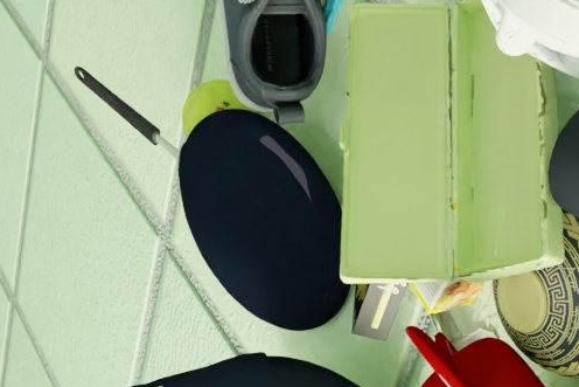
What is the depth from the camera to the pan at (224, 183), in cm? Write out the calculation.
Edge pixels: (85, 70), (257, 317)
Actual size parallel to the image plane ≈ 26.0 cm
Apparent size = √((257 − 85)² + (317 − 70)²) = 301 px
Focal length ≈ 1070 px
Depth = focal length × actual size / apparent size = 1070 × 26.0 / 301 = 92.4 cm
